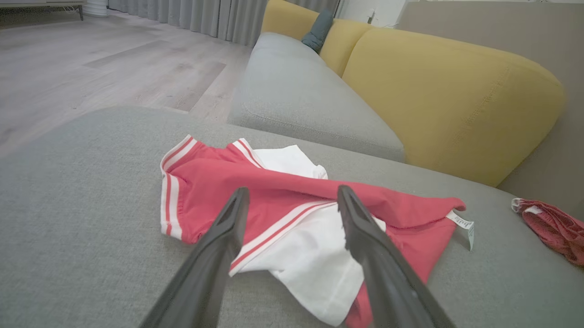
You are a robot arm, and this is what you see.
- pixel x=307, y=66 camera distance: 1.23m
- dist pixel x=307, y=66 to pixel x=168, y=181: 1.19m
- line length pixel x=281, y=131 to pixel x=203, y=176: 0.39m
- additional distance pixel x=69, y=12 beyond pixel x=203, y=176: 1.95m
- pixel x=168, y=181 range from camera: 0.23m
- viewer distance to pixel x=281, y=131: 0.60m
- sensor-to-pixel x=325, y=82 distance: 1.02m
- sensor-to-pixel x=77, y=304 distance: 0.15m
